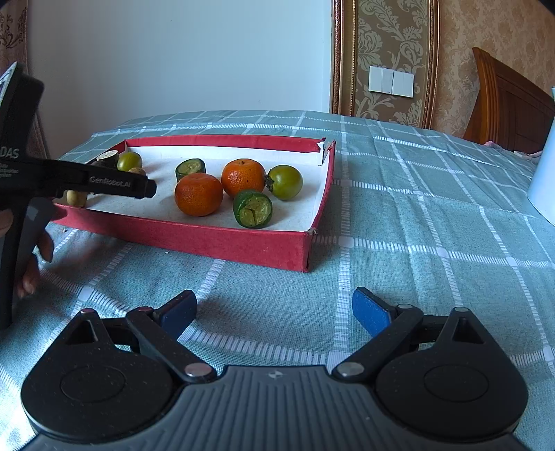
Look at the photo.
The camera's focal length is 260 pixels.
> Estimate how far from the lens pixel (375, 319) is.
10.2 cm
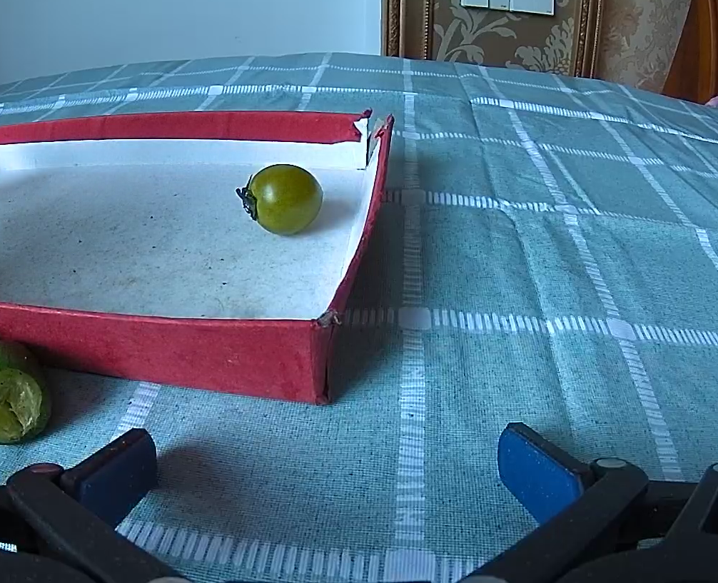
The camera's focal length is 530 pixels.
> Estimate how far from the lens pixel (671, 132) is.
44.0 cm
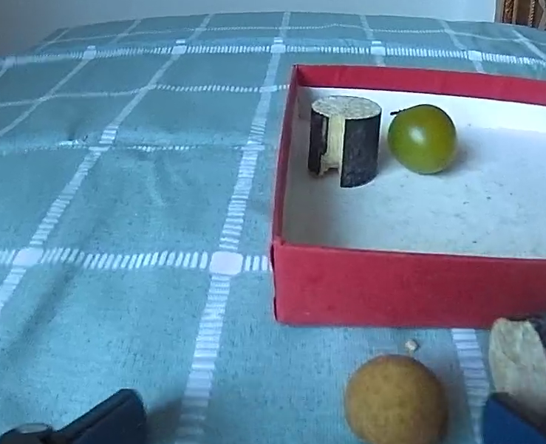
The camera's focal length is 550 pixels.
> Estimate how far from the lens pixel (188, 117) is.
34.3 cm
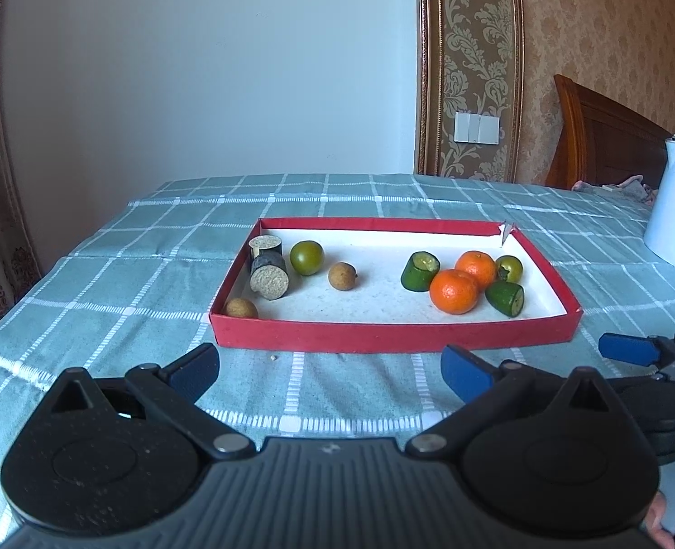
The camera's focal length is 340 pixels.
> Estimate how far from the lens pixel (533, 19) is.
76.7 cm
